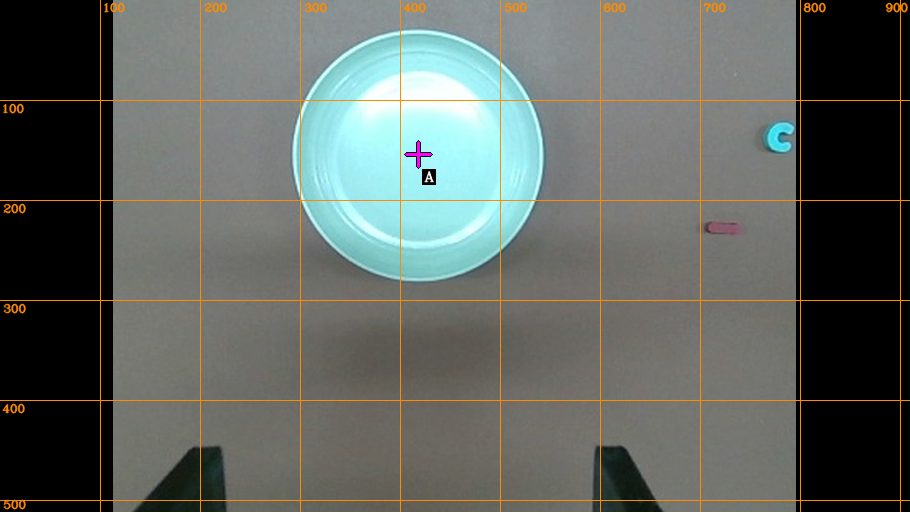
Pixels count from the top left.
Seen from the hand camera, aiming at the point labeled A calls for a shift up.
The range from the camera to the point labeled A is 20 inches.
